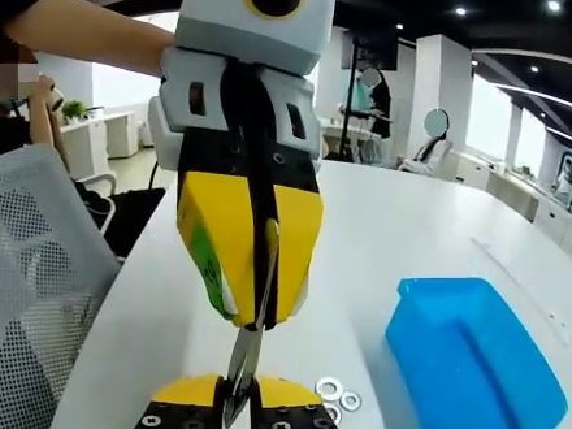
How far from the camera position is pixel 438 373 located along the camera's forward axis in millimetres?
135

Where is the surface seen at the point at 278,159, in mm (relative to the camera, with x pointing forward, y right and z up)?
(107, -2, 22)

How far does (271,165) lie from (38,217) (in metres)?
0.228

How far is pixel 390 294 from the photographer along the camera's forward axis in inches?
10.61

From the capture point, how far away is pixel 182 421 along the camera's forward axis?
0.059 metres

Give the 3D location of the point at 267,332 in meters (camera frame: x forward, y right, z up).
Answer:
(0.203, -0.013, -0.093)

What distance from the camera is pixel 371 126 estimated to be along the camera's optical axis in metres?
2.375

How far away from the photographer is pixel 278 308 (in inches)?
3.15

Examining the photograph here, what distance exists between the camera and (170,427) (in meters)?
0.056

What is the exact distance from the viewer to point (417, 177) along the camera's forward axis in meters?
0.880

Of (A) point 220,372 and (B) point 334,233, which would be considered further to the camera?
(B) point 334,233

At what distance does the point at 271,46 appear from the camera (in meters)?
0.121

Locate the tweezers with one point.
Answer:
[245,354]

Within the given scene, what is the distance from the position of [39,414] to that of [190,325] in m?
0.158

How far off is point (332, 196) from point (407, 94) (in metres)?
4.524

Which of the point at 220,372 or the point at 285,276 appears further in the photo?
the point at 220,372

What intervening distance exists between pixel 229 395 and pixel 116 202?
97.7cm
